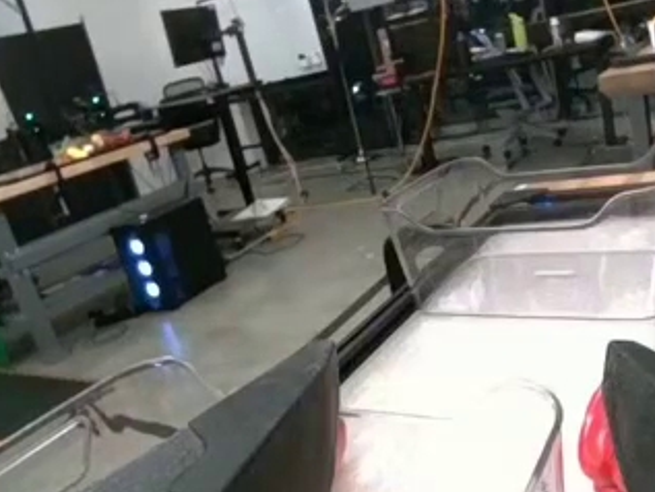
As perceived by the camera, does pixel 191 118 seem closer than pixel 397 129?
Yes

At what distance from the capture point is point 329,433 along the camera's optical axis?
95 mm

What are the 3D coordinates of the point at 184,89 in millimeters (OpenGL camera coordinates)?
(-827, 920, -4098)

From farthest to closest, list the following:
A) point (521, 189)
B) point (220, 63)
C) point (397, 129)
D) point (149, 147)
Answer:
point (397, 129) > point (220, 63) > point (149, 147) > point (521, 189)

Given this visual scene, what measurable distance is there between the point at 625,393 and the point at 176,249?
356.2 cm

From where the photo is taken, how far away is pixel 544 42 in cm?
411.1

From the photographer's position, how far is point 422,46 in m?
4.215

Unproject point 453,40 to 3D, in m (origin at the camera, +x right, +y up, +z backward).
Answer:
(0.828, 1.340, -4.317)

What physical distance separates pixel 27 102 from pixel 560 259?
3.883 m

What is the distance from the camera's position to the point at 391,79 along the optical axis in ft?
14.544

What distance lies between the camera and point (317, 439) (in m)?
0.089

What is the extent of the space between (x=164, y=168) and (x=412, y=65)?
167.8 cm

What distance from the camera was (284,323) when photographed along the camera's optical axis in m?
2.979

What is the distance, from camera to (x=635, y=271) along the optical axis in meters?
0.502

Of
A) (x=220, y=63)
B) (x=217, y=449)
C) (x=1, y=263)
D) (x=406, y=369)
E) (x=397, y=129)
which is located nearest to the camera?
(x=217, y=449)

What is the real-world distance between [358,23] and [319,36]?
0.311m

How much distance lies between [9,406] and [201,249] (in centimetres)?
120.3

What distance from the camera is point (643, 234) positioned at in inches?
19.75

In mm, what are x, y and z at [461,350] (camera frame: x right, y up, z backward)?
(108, -84, -527)

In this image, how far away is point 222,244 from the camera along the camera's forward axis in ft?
14.040

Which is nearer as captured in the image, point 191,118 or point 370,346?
point 370,346

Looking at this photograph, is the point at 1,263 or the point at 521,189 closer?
the point at 521,189

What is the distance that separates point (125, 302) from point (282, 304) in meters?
1.031
